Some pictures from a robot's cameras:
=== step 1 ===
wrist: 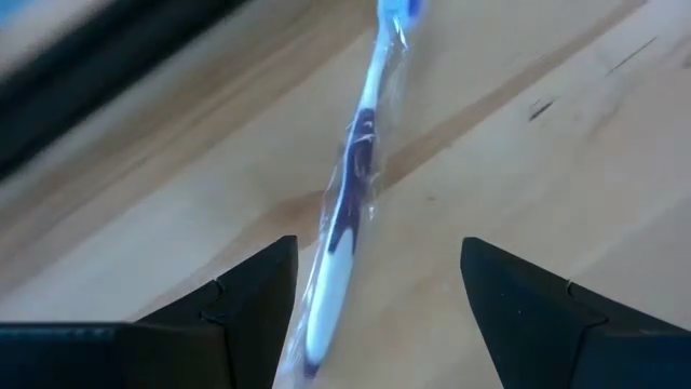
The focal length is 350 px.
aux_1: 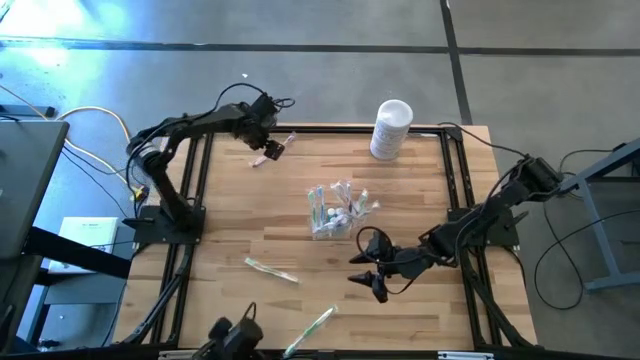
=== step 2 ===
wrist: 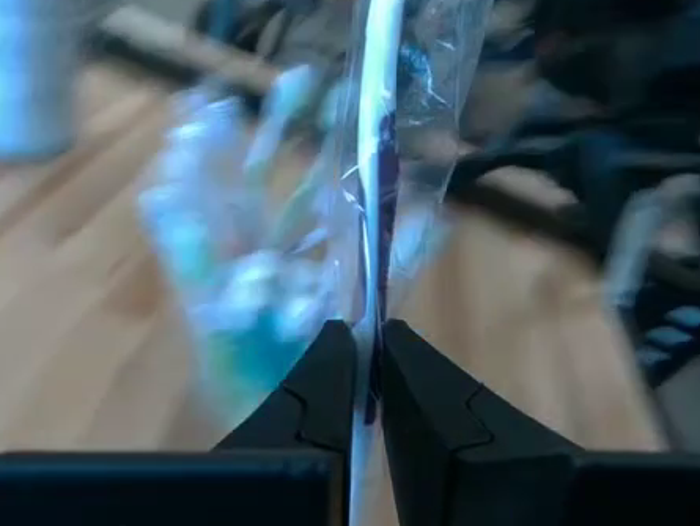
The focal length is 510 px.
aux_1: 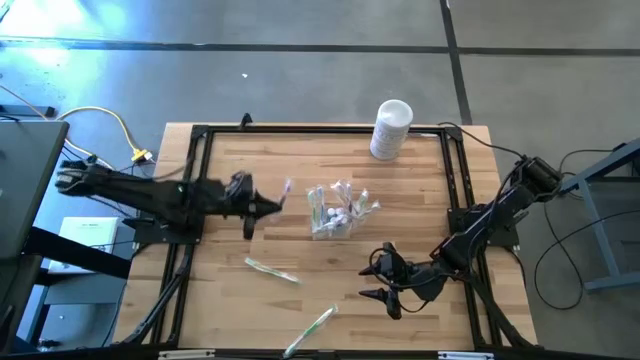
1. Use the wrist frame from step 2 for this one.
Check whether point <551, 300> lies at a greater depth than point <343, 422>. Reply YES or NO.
YES
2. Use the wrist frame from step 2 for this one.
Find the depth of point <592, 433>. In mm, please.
Roughly 448 millimeters
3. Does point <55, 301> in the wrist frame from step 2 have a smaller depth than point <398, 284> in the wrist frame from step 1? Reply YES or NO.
NO
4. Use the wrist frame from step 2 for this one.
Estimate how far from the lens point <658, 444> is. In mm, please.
Roughly 469 millimeters
